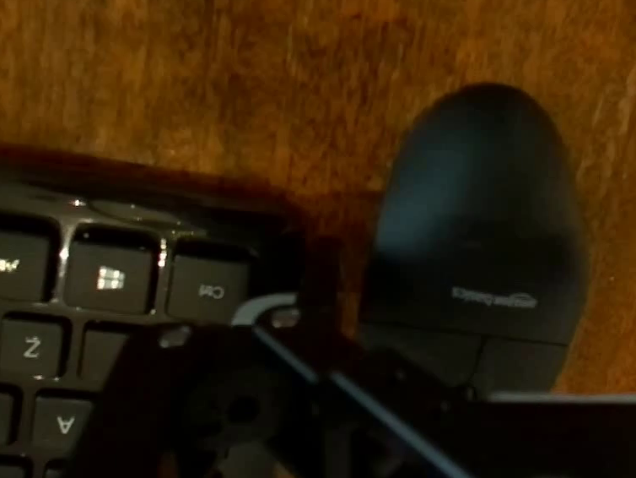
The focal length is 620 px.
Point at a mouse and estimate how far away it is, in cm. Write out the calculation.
Pixel: (475, 225)
Edges: (377, 213), (587, 263)
Apparent span = sqrt((587 - 377)**2 + (263 - 213)**2) = 216 px
True span ~ 5.7 cm
Depth = focal length * true span / apparent span = 620 * 5.7 / 216 = 16.4 cm
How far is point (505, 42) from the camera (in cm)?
16.9
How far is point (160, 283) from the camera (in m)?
0.154
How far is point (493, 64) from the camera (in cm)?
17.0
